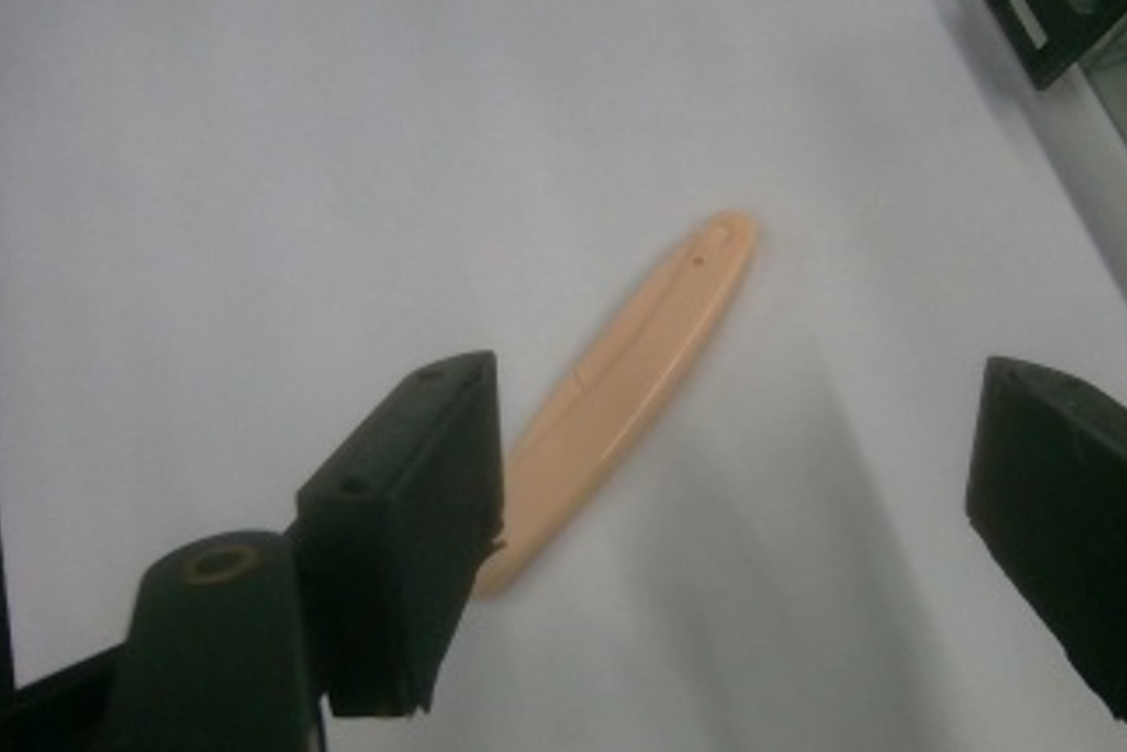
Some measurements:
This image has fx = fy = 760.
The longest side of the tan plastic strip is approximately 6.9 cm.
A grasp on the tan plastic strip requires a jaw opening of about 1.6 cm.
